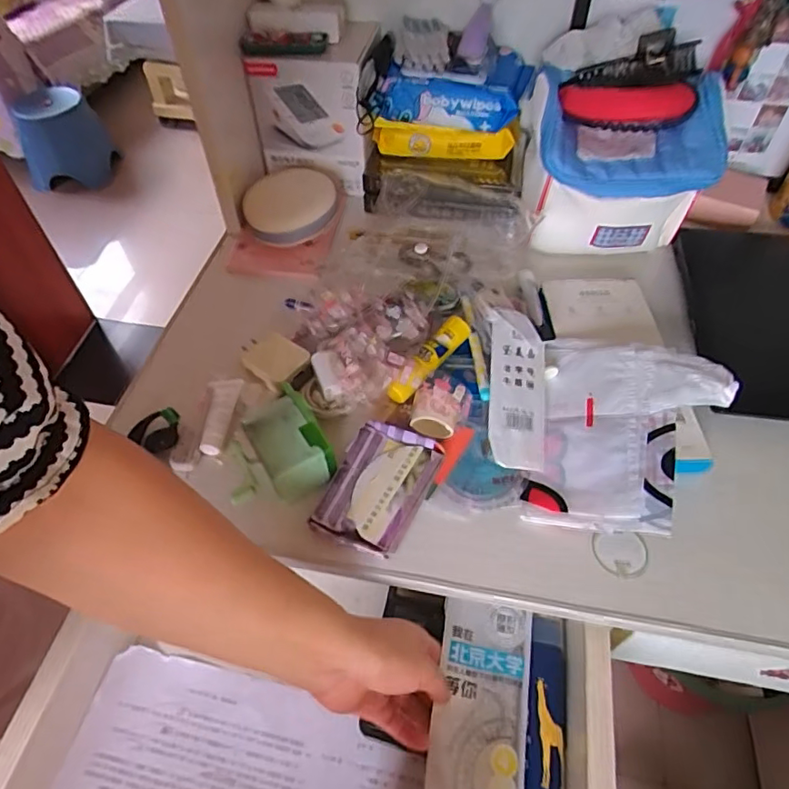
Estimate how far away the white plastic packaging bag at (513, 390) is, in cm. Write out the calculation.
Opposite edges: (517, 311), (515, 469)
Real span ≈ 13.6 cm
Apparent span = √((517 − 515)² + (469 − 311)²) = 158 px
Focal length ≈ 550 px
Depth = focal length × real span / apparent span = 550 × 13.6 / 158 = 47.3 cm
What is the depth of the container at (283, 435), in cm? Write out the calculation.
Opposite edges: (270, 401), (318, 489)
Real span ≈ 8.1 cm
Apparent span = √((318 − 270)² + (489 − 401)²) = 100 px
Depth = focal length × real span / apparent span = 550 × 8.1 / 100 = 44.5 cm
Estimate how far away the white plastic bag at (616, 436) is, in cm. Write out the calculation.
Opposite edges: (546, 390), (738, 390)
Real span ≈ 15.7 cm
Apparent span = 738 − 546 = 192 px
Depth = focal length × real span / apparent span = 550 × 15.7 / 192 = 45.0 cm
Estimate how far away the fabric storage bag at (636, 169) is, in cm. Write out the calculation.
Opposite edges: (524, 160), (727, 160)
Real span ≈ 21.8 cm
Apparent span = 727 − 524 = 203 px
Depth = focal length × real span / apparent span = 550 × 21.8 / 203 = 59.1 cm
